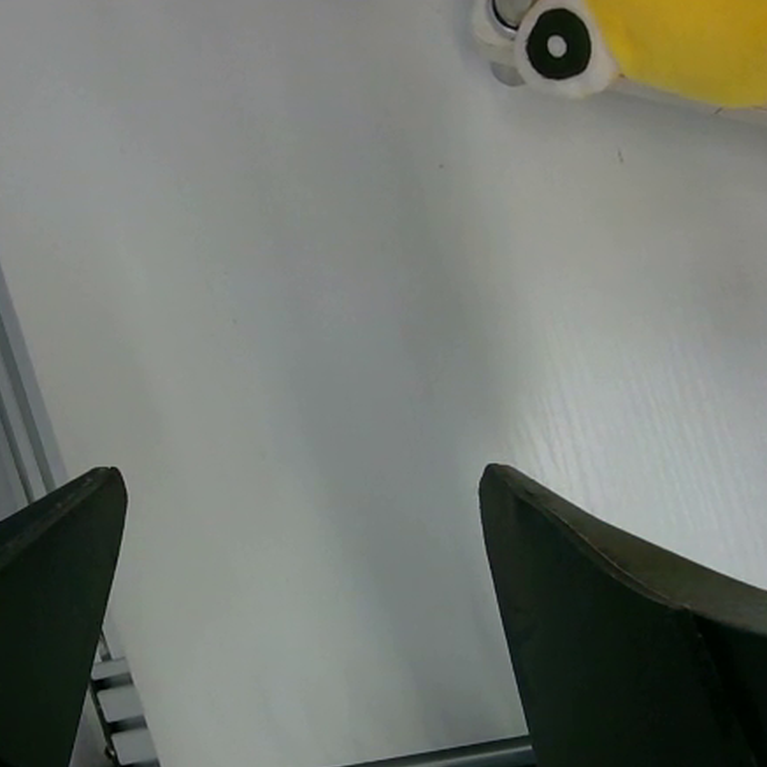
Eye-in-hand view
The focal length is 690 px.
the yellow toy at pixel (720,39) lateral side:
right
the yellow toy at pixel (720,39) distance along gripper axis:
14.7 cm
